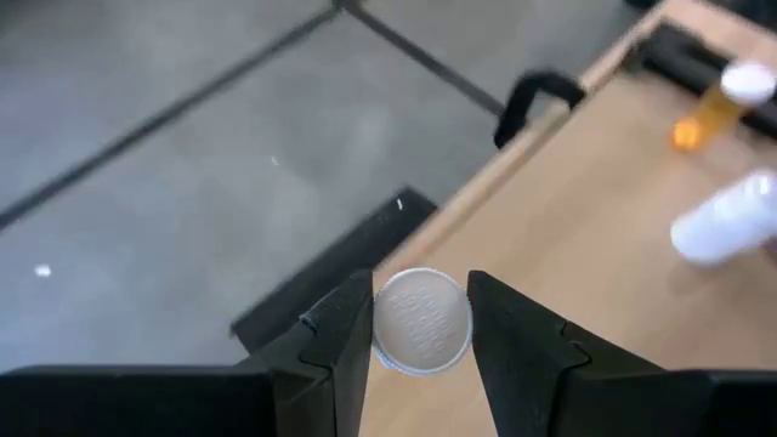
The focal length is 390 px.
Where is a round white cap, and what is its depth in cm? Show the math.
Pixel: (423, 318)
Edge pixels: (423, 267), (423, 375)
Apparent size = 375 - 267 = 108 px
Real size ≈ 2.6 cm
Distance = focal length * real size / apparent size = 390 * 2.6 / 108 = 9.4 cm
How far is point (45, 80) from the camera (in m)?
1.62
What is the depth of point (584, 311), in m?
0.23
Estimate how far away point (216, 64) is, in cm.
164.6
